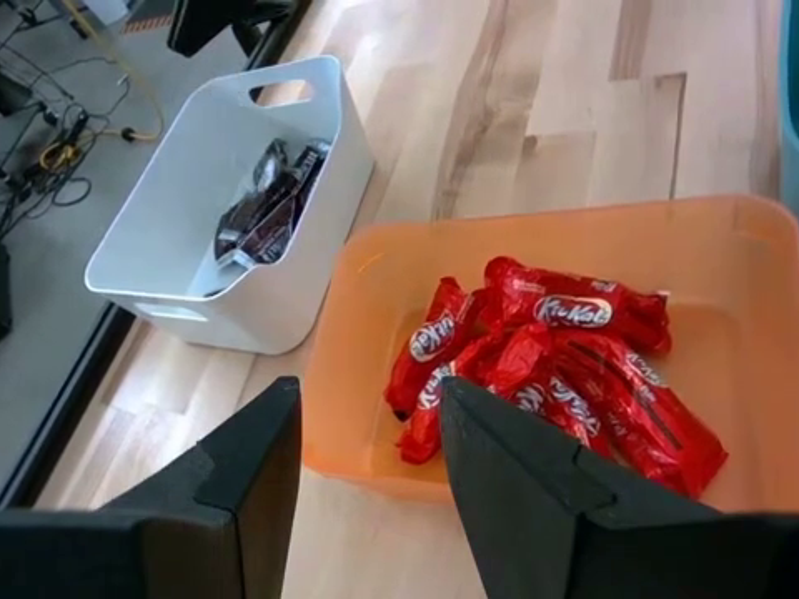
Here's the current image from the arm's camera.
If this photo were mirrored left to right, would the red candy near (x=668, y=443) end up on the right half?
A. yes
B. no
B.

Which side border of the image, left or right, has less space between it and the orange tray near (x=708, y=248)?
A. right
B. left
A.

